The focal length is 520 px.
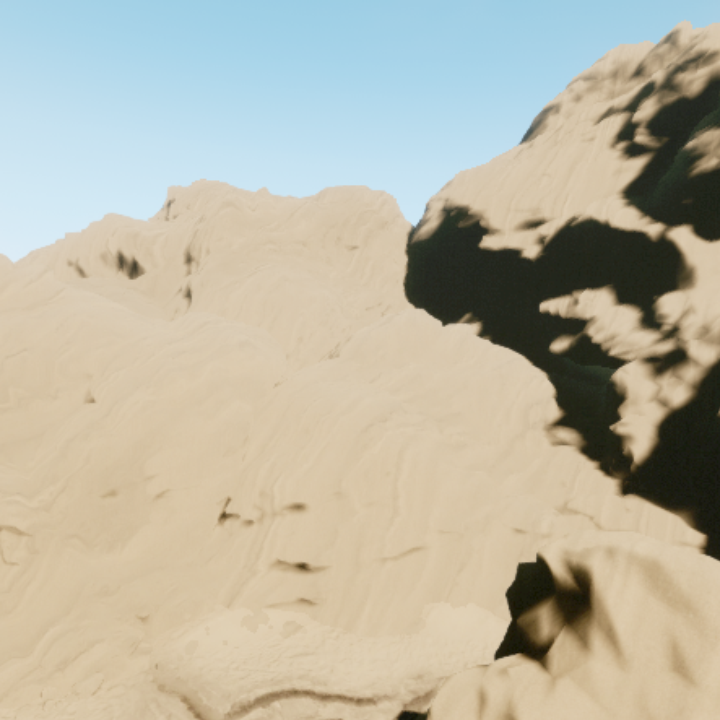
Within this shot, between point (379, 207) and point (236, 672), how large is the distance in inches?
1684

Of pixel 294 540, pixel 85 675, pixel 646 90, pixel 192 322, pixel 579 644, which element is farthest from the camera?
pixel 646 90

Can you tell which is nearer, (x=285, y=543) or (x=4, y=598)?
(x=4, y=598)

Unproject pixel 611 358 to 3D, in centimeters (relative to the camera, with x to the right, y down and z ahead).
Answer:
(1473, -20, 3306)

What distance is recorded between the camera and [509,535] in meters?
28.3

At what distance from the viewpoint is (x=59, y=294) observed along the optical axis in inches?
1116

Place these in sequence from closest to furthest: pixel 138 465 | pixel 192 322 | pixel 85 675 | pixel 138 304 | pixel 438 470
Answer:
pixel 85 675, pixel 138 465, pixel 438 470, pixel 192 322, pixel 138 304

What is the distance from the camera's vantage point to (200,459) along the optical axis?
78.1 ft

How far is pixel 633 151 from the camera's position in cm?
4166

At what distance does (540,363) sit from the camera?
40.6 m

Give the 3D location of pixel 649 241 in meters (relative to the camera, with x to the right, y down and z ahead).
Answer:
(17.82, -7.53, 34.70)

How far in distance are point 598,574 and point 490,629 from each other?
19990 mm

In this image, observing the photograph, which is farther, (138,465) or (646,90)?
(646,90)

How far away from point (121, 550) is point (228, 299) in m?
19.0

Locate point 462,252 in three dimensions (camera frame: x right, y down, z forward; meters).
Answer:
(8.91, -9.72, 47.70)

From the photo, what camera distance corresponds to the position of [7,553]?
63.8ft

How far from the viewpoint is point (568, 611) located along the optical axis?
27.0 ft

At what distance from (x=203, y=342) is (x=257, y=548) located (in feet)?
36.9

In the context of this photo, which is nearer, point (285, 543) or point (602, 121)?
point (285, 543)

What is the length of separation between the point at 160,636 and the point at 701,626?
20.5 m

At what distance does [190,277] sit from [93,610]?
2631cm

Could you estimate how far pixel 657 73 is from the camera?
42.0 meters

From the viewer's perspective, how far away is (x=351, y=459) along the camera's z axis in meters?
24.9
